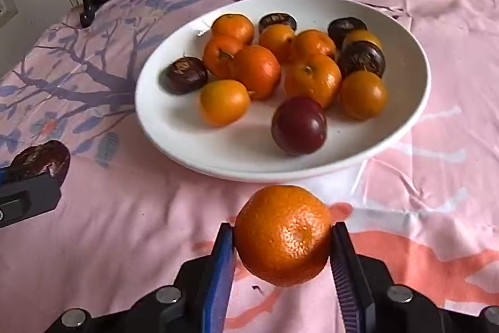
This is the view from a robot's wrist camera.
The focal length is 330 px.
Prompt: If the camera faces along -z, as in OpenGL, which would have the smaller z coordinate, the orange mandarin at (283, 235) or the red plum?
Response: the red plum

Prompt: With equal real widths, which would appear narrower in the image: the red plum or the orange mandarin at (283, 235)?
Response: the red plum

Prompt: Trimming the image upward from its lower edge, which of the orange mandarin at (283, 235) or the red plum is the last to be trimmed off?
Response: the red plum

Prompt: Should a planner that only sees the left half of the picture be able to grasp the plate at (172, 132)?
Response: yes

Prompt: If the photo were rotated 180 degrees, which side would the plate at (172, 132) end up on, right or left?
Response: right

